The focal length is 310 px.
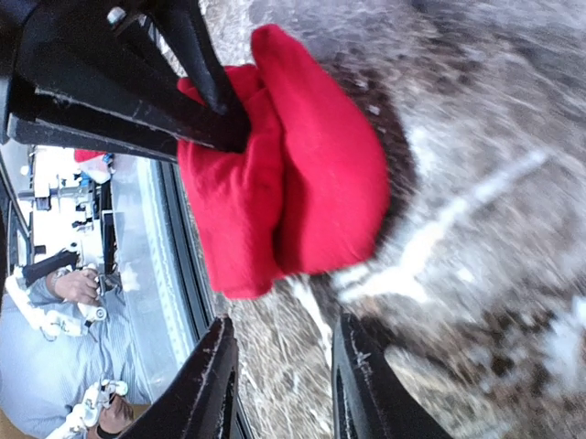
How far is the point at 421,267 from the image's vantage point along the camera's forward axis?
70 millimetres

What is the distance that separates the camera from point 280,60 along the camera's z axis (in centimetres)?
8.4

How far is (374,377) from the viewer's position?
52 millimetres

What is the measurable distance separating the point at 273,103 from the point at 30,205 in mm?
3272

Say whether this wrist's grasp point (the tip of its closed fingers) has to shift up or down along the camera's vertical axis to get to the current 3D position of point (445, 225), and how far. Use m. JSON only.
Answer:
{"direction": "up", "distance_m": 0.029}

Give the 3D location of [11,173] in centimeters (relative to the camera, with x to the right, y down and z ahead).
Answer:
(-240.1, -41.6, 202.4)

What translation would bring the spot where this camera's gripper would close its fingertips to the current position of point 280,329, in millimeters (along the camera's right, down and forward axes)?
(-2, 14, 41)

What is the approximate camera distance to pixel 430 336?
68 millimetres

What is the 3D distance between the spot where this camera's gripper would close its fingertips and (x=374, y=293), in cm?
2.6

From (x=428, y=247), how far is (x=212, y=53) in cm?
8.9

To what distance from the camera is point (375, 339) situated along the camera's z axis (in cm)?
8.2

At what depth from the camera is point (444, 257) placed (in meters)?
0.07

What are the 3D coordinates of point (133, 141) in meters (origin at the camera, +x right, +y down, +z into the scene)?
(-0.049, -0.026, 0.092)

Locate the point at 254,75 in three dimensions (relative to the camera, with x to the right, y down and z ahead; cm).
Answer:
(-1.1, -5.2, 10.4)

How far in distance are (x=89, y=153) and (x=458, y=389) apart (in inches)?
26.86

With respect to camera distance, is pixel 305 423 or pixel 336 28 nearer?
pixel 336 28

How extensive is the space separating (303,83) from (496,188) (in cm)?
5.6

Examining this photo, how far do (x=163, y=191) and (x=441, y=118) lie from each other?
0.781ft

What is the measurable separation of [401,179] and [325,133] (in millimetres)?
22

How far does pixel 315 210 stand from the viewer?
8.7cm

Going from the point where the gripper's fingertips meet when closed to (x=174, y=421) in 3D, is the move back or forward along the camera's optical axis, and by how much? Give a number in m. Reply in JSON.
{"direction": "back", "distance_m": 0.039}

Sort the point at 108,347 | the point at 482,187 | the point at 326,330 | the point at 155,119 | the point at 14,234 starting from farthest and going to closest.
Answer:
the point at 14,234 > the point at 108,347 > the point at 326,330 > the point at 155,119 > the point at 482,187

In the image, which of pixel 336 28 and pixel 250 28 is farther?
pixel 250 28

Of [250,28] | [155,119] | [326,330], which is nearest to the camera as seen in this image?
[155,119]

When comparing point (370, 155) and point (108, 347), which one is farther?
point (108, 347)

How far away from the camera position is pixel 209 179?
9.6cm

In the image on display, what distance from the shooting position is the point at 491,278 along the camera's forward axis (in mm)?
55
